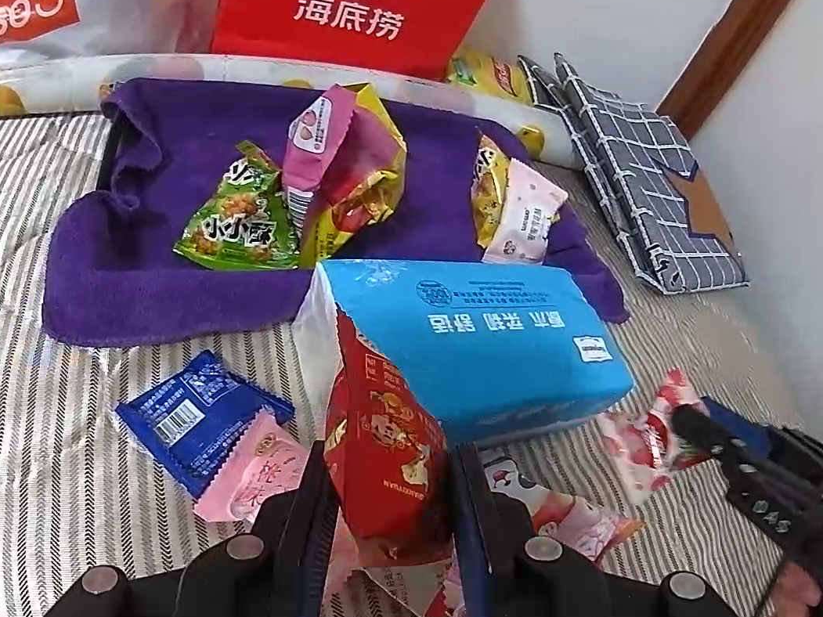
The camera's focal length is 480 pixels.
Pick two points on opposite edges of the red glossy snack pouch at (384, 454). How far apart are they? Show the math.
Real size: about 4.9 cm
Endpoints: (379, 355), (391, 564)
Size in pixels = sqrt((391 - 379)^2 + (564 - 355)^2) = 209 px
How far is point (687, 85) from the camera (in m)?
0.596
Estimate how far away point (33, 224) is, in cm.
22.6
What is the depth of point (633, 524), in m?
0.187
